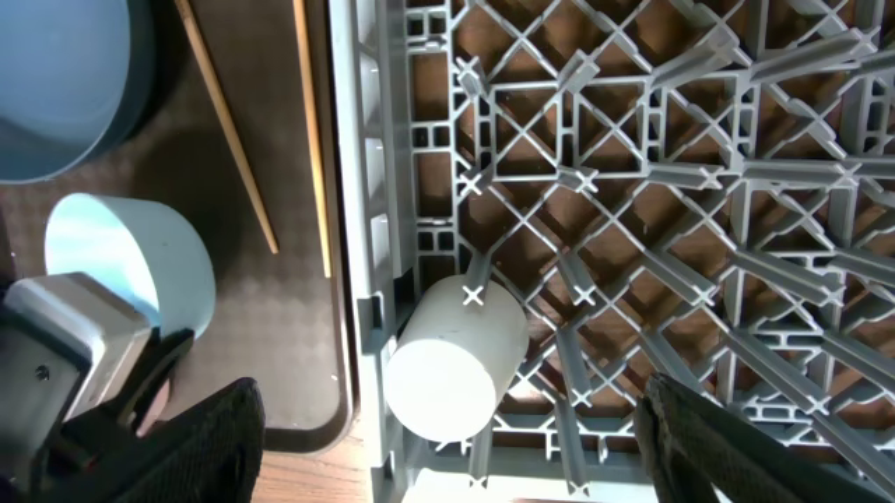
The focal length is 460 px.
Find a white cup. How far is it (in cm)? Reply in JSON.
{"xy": [455, 355], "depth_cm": 22.6}
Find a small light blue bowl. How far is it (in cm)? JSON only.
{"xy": [129, 263], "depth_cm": 26.2}
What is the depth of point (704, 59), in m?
0.197
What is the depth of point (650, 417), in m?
0.097
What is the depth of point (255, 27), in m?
0.300
